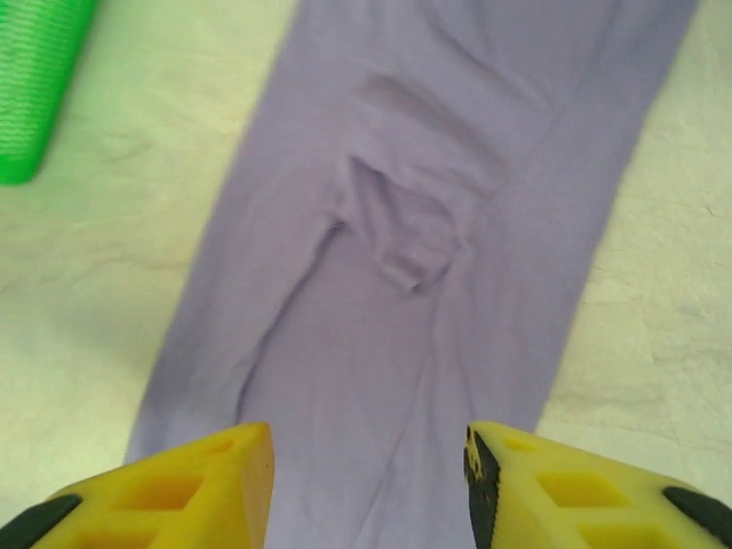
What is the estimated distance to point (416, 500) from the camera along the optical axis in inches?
12.12

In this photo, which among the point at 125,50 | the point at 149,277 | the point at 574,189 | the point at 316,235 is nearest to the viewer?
the point at 574,189

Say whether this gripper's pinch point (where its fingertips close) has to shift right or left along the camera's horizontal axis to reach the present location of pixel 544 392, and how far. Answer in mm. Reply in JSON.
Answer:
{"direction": "right", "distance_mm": 116}

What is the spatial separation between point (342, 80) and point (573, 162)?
190mm

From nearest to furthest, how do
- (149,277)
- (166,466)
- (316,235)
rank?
(166,466)
(316,235)
(149,277)

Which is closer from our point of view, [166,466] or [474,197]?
[166,466]

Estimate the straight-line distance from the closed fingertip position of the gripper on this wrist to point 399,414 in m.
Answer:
0.236

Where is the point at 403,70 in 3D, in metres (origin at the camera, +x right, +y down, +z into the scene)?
(0.033, -0.159, 0.345)

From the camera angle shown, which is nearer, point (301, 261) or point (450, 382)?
point (450, 382)

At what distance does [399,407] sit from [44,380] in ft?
1.266

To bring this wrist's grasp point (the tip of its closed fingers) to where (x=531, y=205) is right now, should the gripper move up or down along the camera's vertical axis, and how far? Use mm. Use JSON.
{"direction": "up", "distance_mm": 82}

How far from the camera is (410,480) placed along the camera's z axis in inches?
12.24

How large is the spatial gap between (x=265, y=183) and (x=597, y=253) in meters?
0.259

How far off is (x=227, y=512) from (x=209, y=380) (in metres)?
0.339

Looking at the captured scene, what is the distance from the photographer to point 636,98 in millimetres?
282

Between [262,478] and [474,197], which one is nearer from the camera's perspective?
[262,478]

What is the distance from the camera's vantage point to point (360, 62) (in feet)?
1.179

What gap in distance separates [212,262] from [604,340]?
0.310m

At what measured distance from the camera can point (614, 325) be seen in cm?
27.4

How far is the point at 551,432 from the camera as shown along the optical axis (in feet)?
0.923

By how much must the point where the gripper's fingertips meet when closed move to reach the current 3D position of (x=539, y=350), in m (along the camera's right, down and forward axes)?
(0.114, 0.013, 0.196)

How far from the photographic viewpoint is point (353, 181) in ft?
1.151

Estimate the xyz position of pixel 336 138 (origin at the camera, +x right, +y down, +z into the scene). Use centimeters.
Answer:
(-1.9, -11.0, 36.0)

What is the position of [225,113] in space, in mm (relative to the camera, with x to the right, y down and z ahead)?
(-123, -148, 408)

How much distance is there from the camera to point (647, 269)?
10.66 inches

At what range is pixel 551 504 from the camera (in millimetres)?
61

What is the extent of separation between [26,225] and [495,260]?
508mm
